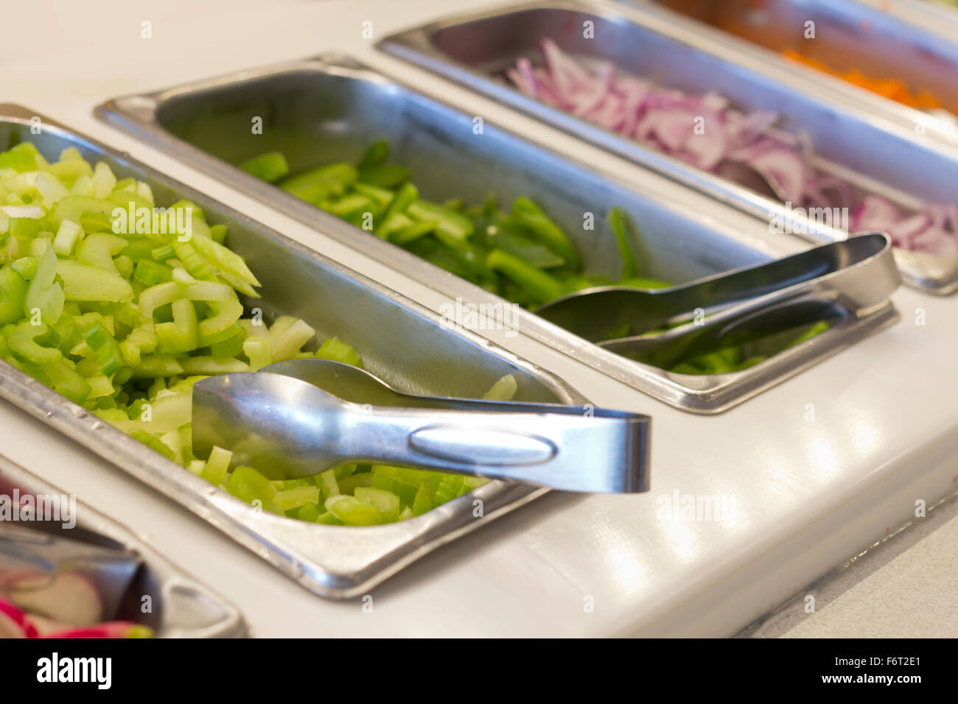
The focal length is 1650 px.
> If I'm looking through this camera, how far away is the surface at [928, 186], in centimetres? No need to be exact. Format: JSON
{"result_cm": 68}
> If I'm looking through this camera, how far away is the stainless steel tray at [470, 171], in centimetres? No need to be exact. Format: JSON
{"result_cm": 64}
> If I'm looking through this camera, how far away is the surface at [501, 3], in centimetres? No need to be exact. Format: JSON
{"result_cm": 77}
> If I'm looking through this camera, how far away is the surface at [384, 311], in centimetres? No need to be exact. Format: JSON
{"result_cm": 47}
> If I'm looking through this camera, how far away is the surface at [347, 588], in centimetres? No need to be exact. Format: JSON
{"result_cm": 37}
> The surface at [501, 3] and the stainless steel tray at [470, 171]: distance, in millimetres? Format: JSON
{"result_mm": 160}
